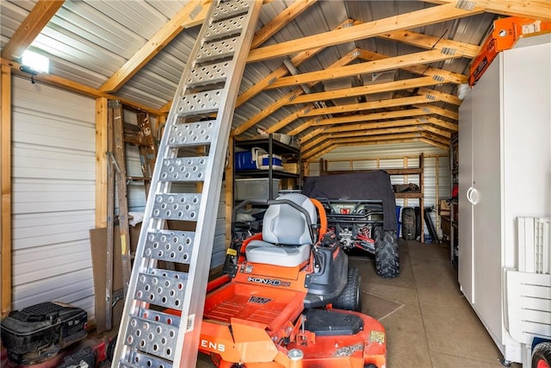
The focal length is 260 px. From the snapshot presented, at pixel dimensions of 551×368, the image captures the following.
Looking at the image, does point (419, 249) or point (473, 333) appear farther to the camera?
point (419, 249)

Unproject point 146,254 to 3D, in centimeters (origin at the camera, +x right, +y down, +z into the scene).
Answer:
(-73, 40, 147)

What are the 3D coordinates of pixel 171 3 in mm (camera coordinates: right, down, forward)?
(-925, -1613, 2311)

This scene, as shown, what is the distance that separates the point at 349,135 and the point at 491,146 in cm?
514

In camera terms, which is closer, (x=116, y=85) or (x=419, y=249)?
(x=116, y=85)

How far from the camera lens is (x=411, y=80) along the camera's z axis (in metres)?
3.91

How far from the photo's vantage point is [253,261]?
2514 millimetres

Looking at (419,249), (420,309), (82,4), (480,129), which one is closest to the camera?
(82,4)

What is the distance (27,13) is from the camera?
1915 millimetres

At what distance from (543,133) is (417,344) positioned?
207 centimetres

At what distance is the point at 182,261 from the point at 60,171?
208cm

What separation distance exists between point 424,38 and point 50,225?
4.59 m

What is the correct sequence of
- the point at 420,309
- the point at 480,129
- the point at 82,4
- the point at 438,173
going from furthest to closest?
the point at 438,173
the point at 420,309
the point at 480,129
the point at 82,4

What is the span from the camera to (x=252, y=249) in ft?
8.30

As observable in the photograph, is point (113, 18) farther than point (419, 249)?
No

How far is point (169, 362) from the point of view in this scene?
1.23 metres

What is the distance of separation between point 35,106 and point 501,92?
13.3 feet

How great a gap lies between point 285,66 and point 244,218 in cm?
271

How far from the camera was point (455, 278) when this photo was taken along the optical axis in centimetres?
419

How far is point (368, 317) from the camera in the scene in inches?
86.6

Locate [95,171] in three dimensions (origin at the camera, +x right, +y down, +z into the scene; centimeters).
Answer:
(-199, -14, 286)

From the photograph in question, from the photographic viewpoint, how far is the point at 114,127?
9.63 ft

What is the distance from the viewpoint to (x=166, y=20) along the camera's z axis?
96.8 inches
